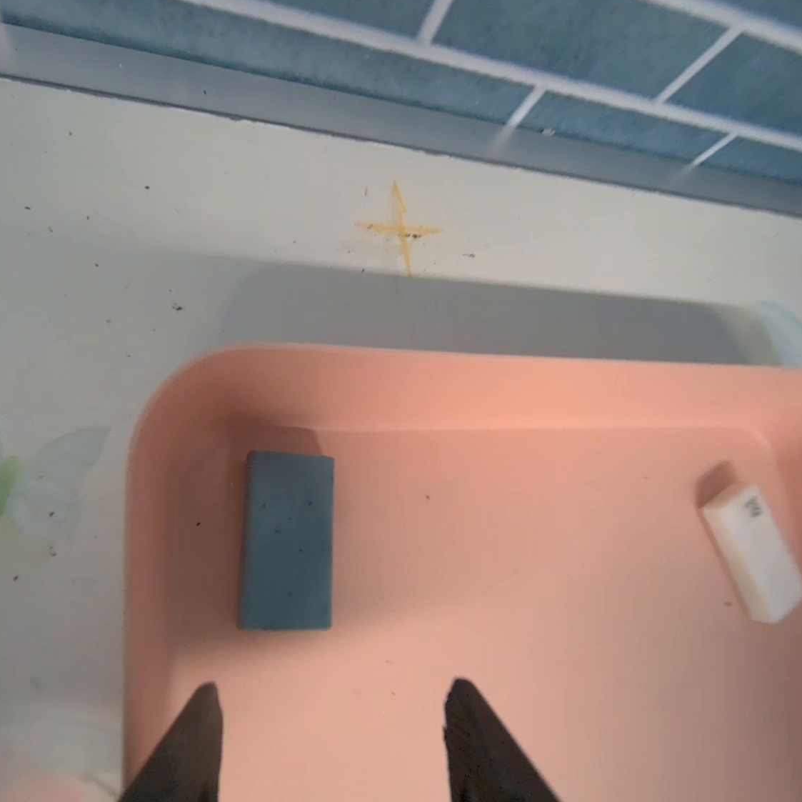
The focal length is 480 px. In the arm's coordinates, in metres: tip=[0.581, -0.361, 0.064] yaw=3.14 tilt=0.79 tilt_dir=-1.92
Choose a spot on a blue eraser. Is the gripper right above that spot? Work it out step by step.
Blue eraser: at (286, 580)
Going straight down, the gripper lands at: (287, 652)
Offset right in the image: about -0.002 m
Offset up in the image: about 0.018 m
Image right, in the arm's axes = (cos(yaw), sin(yaw)) = (cos(3.14), sin(3.14)) = (-1.000, 0.002)
Image up, in the arm's axes = (-sin(yaw), cos(yaw)) = (-0.002, -1.000)
Move = offset right * image right + offset up * image up = -0.002 * (-1.000, 0.002) + 0.018 * (-0.002, -1.000) = (0.002, -0.018) m
Goal = tip + move = (0.581, -0.361) + (0.002, -0.018) = (0.583, -0.379) m
Length of the move = sqrt(0.002^2 + (-0.018)^2) = 0.018 m
Lined up (within 0.02 m)? 0.018 < 0.02, so yes
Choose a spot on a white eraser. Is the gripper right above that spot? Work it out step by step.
White eraser: at (761, 565)
Going straight down, the gripper lands at: (287, 652)
Offset right in the image: about 0.183 m
Offset up in the image: about 0.019 m
Image right, in the arm's axes = (cos(yaw), sin(yaw)) = (cos(3.14), sin(3.14)) = (-1.000, 0.002)
Image up, in the arm's axes = (-sin(yaw), cos(yaw)) = (-0.002, -1.000)
Move = offset right * image right + offset up * image up = 0.183 * (-1.000, 0.002) + 0.019 * (-0.002, -1.000) = (-0.183, -0.019) m
Goal = tip + move = (0.581, -0.361) + (-0.183, -0.019) = (0.398, -0.380) m
Length of the move = sqrt((-0.183)^2 + (-0.019)^2) = 0.184 m
Lined up (within 0.02 m)? 0.184 >= 0.02, so no
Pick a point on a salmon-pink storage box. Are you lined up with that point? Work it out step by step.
Salmon-pink storage box: at (533, 574)
Going straight down, the gripper lands at: (287, 652)
Offset right in the image: about 0.082 m
Offset up in the image: about 0.018 m
Image right, in the arm's axes = (cos(yaw), sin(yaw)) = (cos(3.14), sin(3.14)) = (-1.000, 0.002)
Image up, in the arm's axes = (-sin(yaw), cos(yaw)) = (-0.002, -1.000)
Move = offset right * image right + offset up * image up = 0.082 * (-1.000, 0.002) + 0.018 * (-0.002, -1.000) = (-0.082, -0.018) m
Goal = tip + move = (0.581, -0.361) + (-0.082, -0.018) = (0.499, -0.379) m
Length of the move = sqrt((-0.082)^2 + (-0.018)^2) = 0.084 m
Lined up (within 0.02 m)? 0.084 >= 0.02, so no
